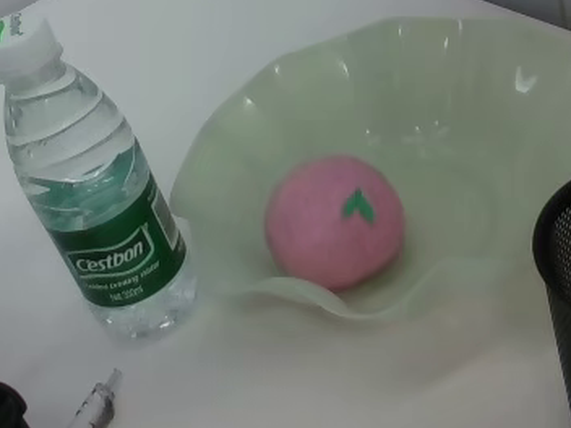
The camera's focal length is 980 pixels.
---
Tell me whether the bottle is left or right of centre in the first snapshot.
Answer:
left
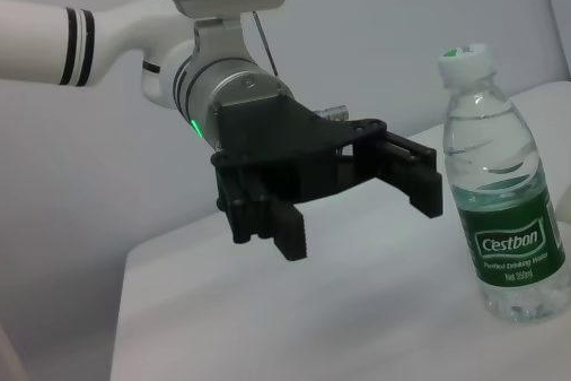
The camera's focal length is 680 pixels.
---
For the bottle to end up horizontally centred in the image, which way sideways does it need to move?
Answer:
left
